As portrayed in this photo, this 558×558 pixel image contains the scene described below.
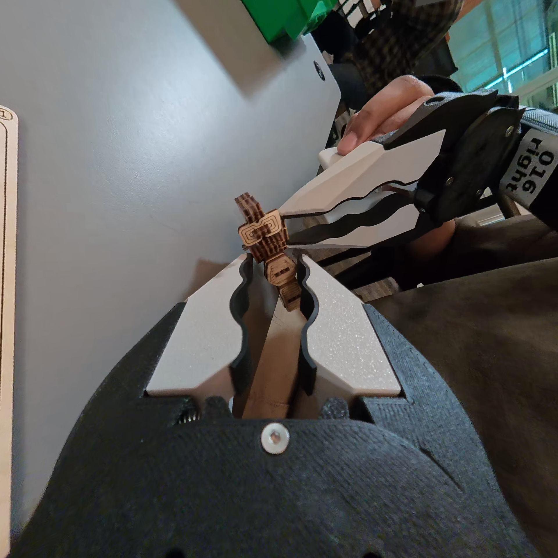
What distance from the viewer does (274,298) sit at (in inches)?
7.03

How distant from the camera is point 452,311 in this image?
0.24 meters

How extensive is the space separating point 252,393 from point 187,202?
0.17 metres

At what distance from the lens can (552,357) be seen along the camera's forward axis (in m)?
0.17

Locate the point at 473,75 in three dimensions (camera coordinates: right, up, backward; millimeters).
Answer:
(3446, 3595, -4146)

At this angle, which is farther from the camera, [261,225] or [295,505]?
[261,225]

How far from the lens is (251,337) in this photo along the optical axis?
15.4 centimetres

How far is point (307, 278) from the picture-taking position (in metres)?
0.11

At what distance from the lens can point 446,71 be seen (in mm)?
1699

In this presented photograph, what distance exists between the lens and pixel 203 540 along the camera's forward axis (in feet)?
0.12

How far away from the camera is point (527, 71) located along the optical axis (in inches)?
149.31

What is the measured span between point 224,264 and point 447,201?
162 millimetres

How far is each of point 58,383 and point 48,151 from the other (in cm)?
9.6

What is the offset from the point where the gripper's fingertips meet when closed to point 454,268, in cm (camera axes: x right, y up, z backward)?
(26.6, 0.2, -20.1)

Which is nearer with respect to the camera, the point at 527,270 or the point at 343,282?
the point at 527,270

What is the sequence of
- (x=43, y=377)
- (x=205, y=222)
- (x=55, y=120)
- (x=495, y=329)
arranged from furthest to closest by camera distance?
(x=495, y=329), (x=205, y=222), (x=55, y=120), (x=43, y=377)

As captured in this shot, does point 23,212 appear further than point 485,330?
No

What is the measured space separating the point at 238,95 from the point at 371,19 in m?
1.64

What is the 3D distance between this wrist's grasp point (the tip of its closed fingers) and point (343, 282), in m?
0.33

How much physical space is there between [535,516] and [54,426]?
244mm

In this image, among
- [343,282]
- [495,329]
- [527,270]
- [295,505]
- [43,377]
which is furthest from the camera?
[343,282]

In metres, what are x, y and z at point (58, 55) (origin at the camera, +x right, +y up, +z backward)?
(-0.107, 0.109, -0.114)

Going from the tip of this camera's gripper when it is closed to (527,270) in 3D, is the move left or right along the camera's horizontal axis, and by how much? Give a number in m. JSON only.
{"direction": "right", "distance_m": 0.253}

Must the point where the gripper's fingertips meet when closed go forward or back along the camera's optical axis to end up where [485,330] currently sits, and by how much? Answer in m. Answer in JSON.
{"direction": "forward", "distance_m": 0.057}

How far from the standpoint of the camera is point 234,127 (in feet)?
0.65

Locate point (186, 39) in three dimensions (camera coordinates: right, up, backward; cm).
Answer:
(-7.3, 18.8, -18.4)

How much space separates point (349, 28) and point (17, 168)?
199.8cm
